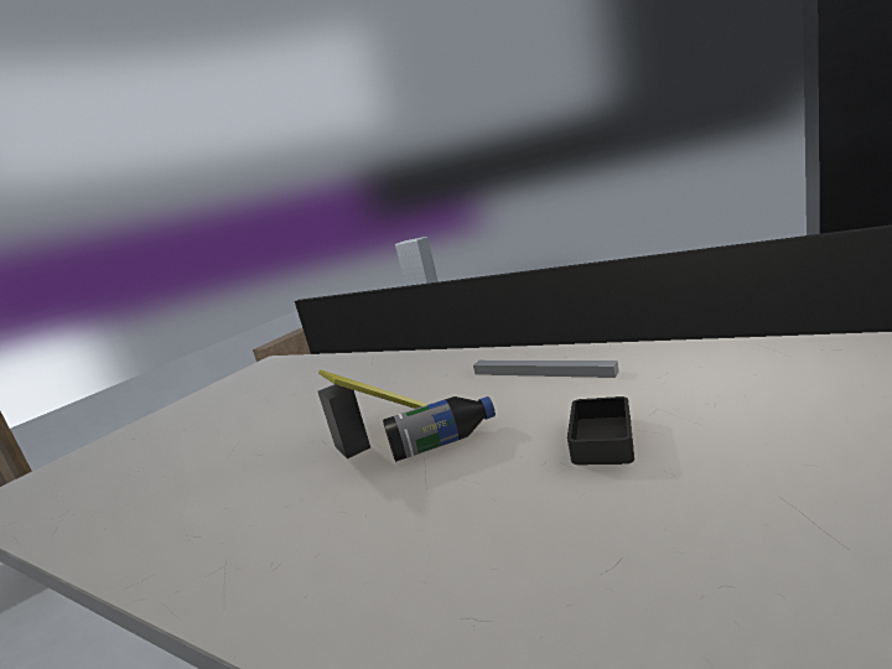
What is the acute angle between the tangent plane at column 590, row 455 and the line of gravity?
approx. 0°
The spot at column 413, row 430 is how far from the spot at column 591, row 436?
approx. 22cm
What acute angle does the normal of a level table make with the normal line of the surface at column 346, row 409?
approx. 90°
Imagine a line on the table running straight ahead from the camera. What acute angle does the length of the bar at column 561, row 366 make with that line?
approx. 54°
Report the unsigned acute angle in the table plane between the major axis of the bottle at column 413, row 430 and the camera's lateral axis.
approx. 16°
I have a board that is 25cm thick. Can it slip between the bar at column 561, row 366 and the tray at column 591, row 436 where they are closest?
no
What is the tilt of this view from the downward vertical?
approx. 75°
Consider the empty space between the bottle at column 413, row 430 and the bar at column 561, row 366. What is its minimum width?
approx. 16cm
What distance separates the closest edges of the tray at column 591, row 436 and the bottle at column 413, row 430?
approx. 10cm
